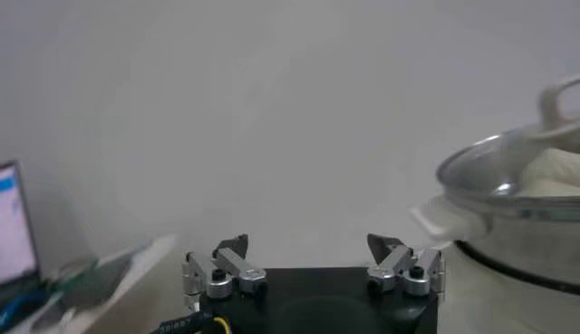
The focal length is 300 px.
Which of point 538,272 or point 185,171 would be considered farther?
point 185,171

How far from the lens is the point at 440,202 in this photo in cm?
31.2

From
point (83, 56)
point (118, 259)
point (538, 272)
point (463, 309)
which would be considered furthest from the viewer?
point (83, 56)

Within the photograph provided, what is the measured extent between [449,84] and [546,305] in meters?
0.466

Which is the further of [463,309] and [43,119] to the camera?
[43,119]

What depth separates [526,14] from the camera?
0.555 m

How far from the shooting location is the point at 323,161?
631 mm

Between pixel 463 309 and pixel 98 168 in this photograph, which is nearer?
pixel 463 309

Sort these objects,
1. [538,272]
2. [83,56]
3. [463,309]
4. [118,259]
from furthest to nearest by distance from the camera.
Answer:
[83,56] → [118,259] → [463,309] → [538,272]

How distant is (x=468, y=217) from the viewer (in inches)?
10.47

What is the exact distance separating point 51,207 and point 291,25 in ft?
2.277

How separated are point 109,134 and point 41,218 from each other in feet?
0.910

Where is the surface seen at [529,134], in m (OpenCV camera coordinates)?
(0.316, -0.049, 0.391)

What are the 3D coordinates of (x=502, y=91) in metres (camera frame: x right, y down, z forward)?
(0.414, -0.157, 0.578)

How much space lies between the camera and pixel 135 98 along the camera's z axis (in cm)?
65.0

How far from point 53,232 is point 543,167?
0.960 meters

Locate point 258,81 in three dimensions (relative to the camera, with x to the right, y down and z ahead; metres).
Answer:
(-0.065, -0.188, 0.621)

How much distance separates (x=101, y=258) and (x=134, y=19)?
1.717 ft

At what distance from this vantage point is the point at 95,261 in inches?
24.91

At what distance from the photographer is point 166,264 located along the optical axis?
2.286ft

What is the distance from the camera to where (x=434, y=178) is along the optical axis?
612 millimetres

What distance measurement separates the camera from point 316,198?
643 millimetres

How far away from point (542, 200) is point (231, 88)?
553mm
